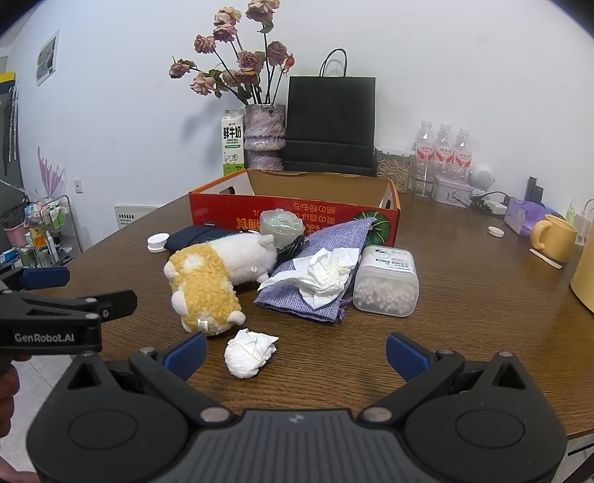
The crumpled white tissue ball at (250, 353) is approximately 1.4 inches in width.
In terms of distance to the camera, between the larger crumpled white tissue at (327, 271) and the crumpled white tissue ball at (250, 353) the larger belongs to the larger crumpled white tissue.
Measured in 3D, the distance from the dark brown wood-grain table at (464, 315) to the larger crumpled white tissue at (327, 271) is 6.8 inches.
